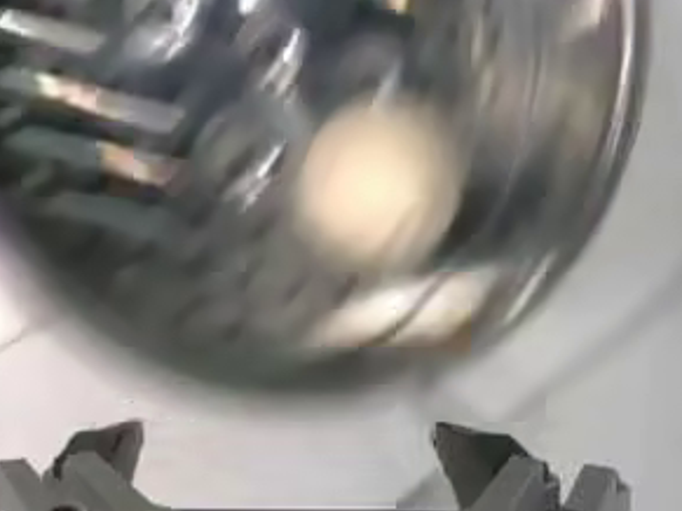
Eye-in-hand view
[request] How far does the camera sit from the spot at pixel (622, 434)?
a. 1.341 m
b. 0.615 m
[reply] b. 0.615 m
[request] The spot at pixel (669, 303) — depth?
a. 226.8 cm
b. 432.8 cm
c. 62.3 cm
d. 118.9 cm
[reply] c. 62.3 cm
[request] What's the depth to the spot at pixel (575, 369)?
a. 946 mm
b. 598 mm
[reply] b. 598 mm
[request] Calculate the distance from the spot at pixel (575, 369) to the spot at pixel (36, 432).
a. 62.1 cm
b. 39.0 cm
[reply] b. 39.0 cm
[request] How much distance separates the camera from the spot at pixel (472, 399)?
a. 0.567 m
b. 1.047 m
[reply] a. 0.567 m
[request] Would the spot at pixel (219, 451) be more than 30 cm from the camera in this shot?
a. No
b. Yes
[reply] b. Yes
